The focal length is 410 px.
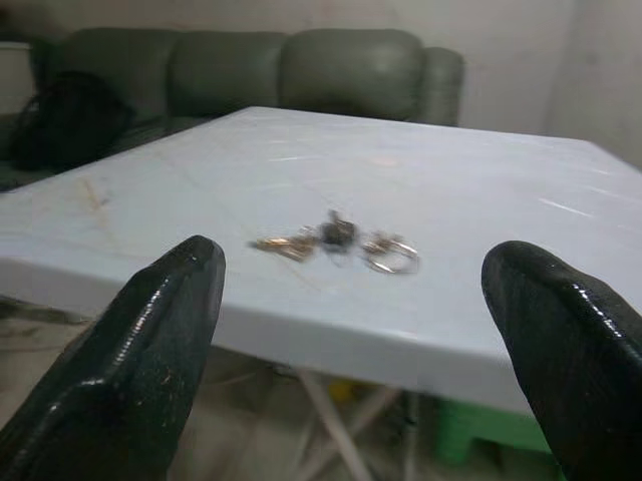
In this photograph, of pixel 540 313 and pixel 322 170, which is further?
pixel 322 170

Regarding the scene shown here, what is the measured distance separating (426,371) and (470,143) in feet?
2.049

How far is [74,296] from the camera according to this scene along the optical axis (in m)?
0.303

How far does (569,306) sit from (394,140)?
0.725 m

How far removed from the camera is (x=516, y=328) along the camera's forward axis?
8.7 cm

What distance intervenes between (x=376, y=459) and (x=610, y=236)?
2.542 feet

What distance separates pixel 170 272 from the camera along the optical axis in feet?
0.250

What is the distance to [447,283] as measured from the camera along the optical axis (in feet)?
0.987

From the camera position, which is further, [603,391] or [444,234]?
[444,234]

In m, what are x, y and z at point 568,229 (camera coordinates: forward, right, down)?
(0.403, 0.246, 0.000)

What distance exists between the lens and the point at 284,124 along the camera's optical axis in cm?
84.7

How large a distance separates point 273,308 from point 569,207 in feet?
1.240

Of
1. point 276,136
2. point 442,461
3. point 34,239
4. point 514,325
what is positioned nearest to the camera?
point 514,325

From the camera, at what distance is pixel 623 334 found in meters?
0.062

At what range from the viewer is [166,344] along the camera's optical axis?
68mm

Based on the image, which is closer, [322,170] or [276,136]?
[322,170]

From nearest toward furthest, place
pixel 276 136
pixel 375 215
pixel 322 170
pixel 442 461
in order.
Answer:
pixel 375 215 → pixel 322 170 → pixel 276 136 → pixel 442 461

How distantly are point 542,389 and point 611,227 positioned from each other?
419mm

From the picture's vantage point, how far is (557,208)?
457mm

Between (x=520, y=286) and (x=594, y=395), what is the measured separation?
0.084 ft

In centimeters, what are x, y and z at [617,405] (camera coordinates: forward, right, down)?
(6.0, 4.4, 2.6)

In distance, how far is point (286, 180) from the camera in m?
0.511

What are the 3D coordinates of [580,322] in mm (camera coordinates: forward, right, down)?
(67, 43, 15)
